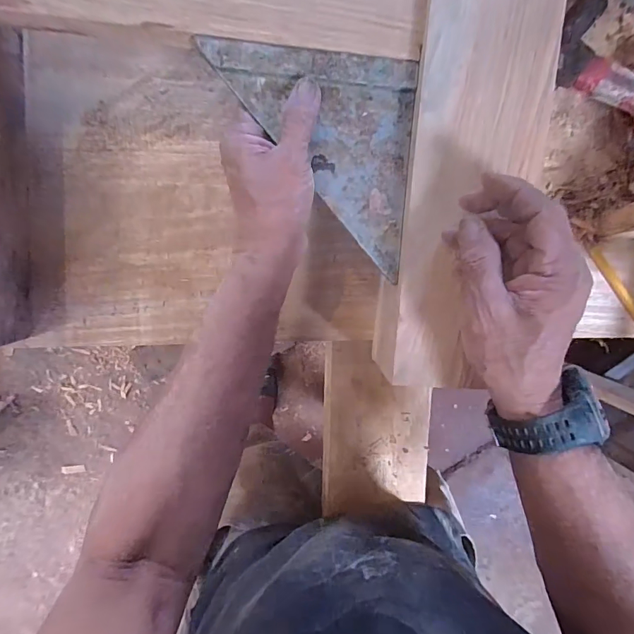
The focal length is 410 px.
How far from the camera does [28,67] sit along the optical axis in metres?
0.364

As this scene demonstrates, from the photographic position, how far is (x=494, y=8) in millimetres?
293

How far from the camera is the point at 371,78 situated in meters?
0.309

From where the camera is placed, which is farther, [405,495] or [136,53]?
[405,495]

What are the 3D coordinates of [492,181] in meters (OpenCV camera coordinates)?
(0.117, -0.090, 0.272)

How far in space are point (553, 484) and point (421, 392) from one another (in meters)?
0.218

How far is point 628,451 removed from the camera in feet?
3.181

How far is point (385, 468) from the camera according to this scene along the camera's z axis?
50.7cm

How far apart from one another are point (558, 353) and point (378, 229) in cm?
15.4

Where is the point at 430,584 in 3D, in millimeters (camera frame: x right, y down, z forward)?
(74, 175, 268)

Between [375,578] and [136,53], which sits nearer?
[375,578]

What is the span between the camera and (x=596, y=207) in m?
0.415

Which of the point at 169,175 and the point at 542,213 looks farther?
the point at 169,175

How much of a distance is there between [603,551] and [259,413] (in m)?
0.852

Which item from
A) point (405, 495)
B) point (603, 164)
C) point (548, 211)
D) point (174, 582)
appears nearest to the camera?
point (548, 211)

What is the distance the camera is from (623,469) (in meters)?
0.990

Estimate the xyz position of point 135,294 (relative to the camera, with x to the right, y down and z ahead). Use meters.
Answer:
(-0.176, -0.022, 0.399)

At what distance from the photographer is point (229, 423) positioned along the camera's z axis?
0.975ft

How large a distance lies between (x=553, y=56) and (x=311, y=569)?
42.5 cm

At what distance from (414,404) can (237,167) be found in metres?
0.340

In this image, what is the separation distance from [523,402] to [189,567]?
0.833 feet

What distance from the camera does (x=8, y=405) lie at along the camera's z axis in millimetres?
1152

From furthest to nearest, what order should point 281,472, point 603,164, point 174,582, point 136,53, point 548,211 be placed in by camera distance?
point 281,472, point 603,164, point 136,53, point 174,582, point 548,211
